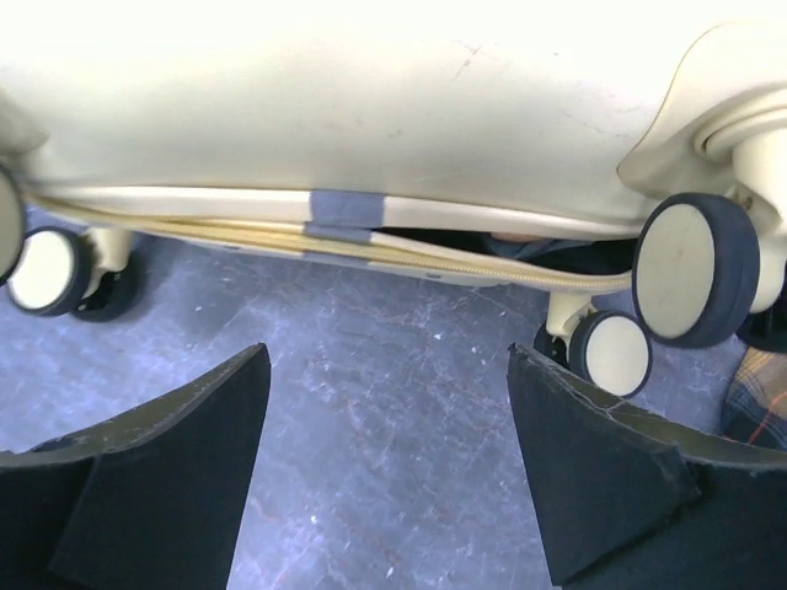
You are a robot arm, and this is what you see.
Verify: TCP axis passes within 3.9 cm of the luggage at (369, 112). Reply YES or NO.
NO
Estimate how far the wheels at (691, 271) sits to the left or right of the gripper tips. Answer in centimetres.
9.9 cm right
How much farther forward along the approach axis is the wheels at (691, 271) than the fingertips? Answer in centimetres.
2.2 cm
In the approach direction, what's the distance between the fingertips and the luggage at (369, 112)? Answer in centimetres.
4.9 cm
